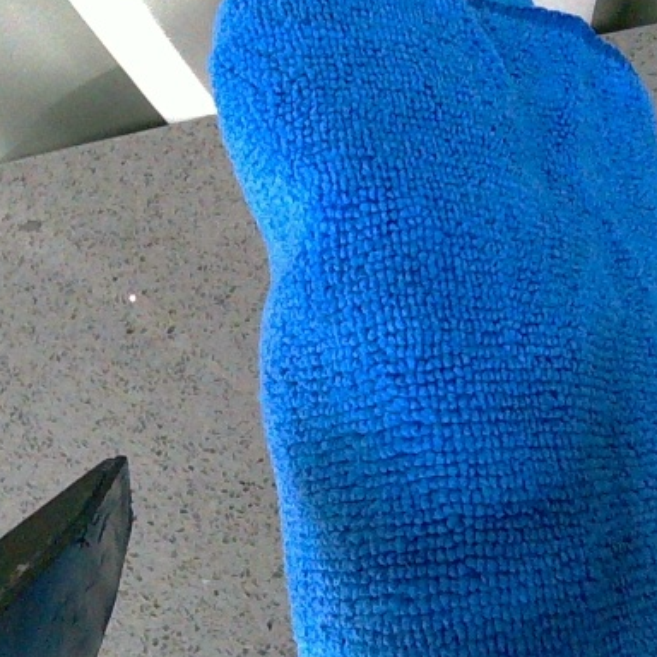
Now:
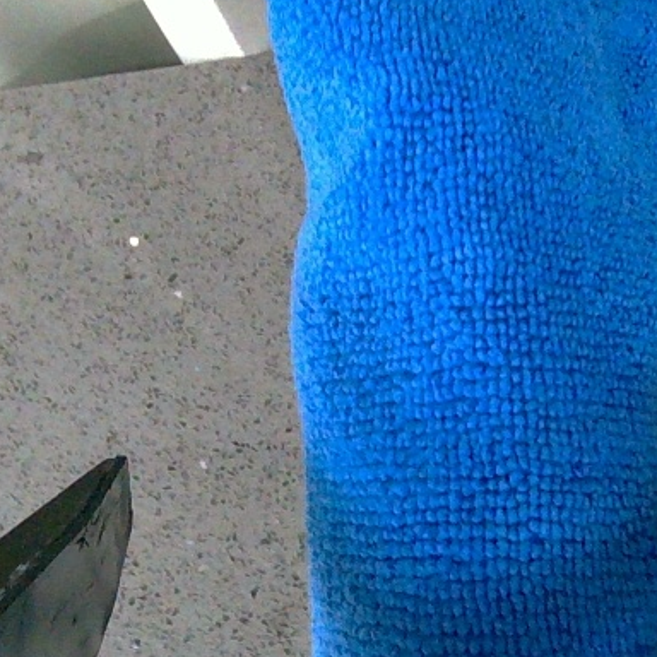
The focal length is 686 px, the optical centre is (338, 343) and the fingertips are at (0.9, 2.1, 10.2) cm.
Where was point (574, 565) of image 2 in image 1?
[509, 594]
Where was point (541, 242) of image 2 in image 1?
[463, 309]
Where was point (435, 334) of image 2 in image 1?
[376, 399]
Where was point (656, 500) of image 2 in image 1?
[590, 528]
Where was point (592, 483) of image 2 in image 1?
[523, 519]
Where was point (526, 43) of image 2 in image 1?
[444, 128]
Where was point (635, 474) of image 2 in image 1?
[566, 506]
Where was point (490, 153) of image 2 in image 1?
[413, 235]
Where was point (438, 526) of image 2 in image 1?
[388, 568]
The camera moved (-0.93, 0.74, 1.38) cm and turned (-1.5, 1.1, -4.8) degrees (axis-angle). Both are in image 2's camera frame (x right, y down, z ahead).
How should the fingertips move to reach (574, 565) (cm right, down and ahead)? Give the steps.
In image 1: (509, 594)
Lens distortion: small
With the camera's turn undone = (509, 594) rotated by (1.5, -1.1, 4.8) degrees = (473, 585)
Disparity in x = 473 - 574 = -101 px
Pixels from centre = 473 - 338 = 135 px
Depth = (focal length * move right - pixels from centre * move ahead) / disparity = (686 * (-0.93) - 135 * 1.38) / (-101) = (-637.98 - 186.3) / (-101) = -824.28 / (-101) = 8.2 cm
Right of the camera = (x - centre x) * depth / focal length = (574 - 338) * 8.2 / 686 = 2.8 cm
Down from the camera = (y - centre y) * depth / focal length = (565 - 343) * 8.2 / 686 = 2.7 cm
From the fingertips = (right, down, depth) - fingertips = (2.8, 2.7, 8.2) - (0.9, 2.1, 10.2) = (1.9, 0.6, -2.0) cm
Between the fingers? yes
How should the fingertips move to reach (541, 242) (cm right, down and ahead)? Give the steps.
In image 1: (463, 309)
Lens distortion: small
With the camera's turn undone = (463, 309) rotated by (1.5, -1.1, 4.8) degrees = (453, 301)
Disparity in x = 453 - 541 = -88 px
Pixels from centre = 453 - 338 = 115 px
Depth = (focal length * move right - pixels from centre * move ahead) / disparity = (686 * (-0.93) - 115 * 1.38) / (-88) = (-637.98 - 158.7) / (-88) = -796.68 / (-88) = 9.1 cm
Right of the camera = (x - centre x) * depth / focal length = (541 - 338) * 9.1 / 686 = 2.7 cm
Down from the camera = (y - centre y) * depth / focal length = (242 - 343) * 9.1 / 686 = -1.3 cm
From the fingertips = (right, down, depth) - fingertips = (2.7, -1.3, 9.1) - (0.9, 2.1, 10.2) = (1.8, -3.4, -1.1) cm
Between the fingers? no
